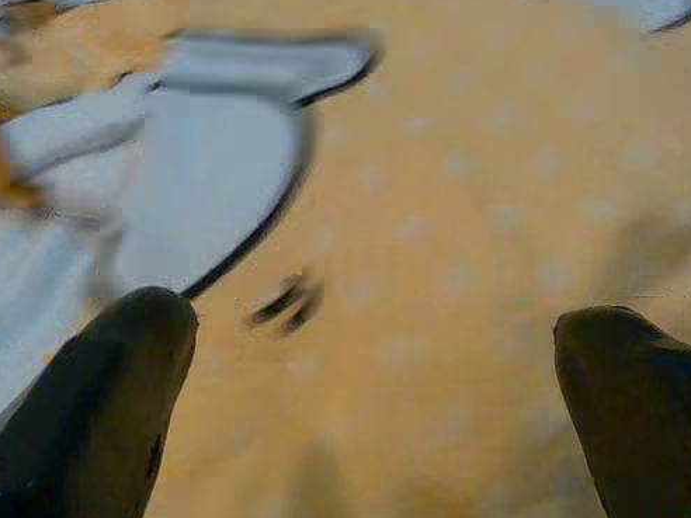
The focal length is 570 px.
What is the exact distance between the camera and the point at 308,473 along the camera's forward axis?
16.3cm

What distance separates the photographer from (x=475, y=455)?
164 mm

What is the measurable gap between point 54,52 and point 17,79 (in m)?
0.044

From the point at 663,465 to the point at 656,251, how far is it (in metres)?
0.131

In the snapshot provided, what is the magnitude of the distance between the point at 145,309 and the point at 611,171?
166 millimetres

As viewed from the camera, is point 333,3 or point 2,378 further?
point 333,3

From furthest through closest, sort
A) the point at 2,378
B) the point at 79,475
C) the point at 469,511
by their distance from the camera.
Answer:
the point at 2,378, the point at 469,511, the point at 79,475

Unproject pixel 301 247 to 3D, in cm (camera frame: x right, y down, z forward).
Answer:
(-1.5, -0.4, 20.1)

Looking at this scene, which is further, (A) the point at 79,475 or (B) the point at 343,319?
(B) the point at 343,319

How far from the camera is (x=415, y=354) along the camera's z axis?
0.177 metres

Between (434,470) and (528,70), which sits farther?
(528,70)

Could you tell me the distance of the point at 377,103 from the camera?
234 mm

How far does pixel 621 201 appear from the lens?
0.629 feet

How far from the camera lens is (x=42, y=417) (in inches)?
2.44

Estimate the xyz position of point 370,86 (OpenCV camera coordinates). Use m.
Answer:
(0.010, -0.071, 0.241)

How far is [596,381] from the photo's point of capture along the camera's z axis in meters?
0.090

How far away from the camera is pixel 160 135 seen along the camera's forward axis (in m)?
0.242

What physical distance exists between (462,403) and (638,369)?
3.73 inches

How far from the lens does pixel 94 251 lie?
25.1 centimetres

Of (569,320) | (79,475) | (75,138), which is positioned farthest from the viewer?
(75,138)

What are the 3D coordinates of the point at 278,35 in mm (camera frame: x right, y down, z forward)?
(-31, -105, 274)

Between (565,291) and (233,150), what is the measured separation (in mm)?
134

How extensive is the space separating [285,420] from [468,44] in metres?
0.173
